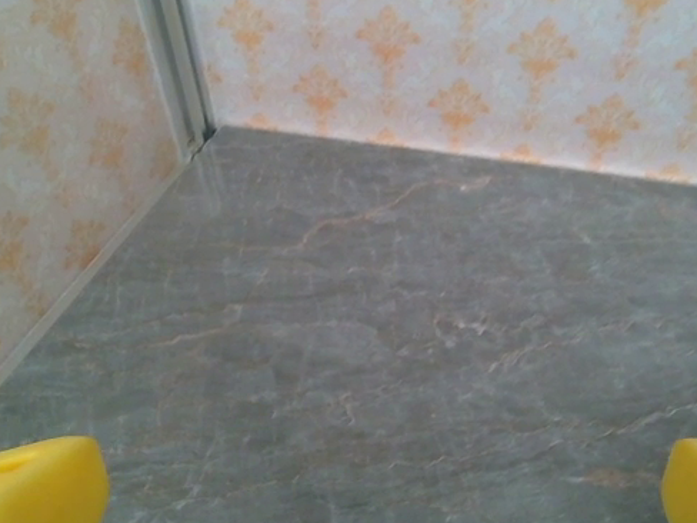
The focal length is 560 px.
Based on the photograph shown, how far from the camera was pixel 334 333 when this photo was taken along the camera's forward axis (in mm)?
394

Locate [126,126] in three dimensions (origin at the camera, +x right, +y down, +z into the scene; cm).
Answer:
(-21.4, -13.0, 55.0)

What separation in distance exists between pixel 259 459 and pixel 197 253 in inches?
7.61

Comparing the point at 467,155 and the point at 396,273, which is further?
the point at 467,155

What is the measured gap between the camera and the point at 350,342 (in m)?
0.388

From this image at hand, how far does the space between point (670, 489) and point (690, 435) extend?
28.5 cm

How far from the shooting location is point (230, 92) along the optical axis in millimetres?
614

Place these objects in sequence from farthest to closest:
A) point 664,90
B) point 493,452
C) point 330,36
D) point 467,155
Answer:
point 467,155, point 330,36, point 664,90, point 493,452

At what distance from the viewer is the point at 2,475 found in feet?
0.260

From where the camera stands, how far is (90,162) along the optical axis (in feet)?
1.672

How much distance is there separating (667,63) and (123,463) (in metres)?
0.515

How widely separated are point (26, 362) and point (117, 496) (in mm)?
130

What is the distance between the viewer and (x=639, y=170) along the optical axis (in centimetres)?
53.1

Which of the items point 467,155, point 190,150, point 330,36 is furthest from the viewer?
point 190,150

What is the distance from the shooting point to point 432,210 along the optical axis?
489mm

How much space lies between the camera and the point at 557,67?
0.496m

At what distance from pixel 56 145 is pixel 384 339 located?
1.027 ft

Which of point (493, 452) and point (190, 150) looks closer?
point (493, 452)

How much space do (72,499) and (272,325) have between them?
315 millimetres

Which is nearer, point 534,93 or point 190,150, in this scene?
point 534,93

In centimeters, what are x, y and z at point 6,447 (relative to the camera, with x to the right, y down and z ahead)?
(-20.3, 11.1, 34.3)

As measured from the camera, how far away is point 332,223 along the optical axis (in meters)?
0.481

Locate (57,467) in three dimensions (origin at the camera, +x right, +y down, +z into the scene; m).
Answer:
(-0.043, 0.030, 0.085)
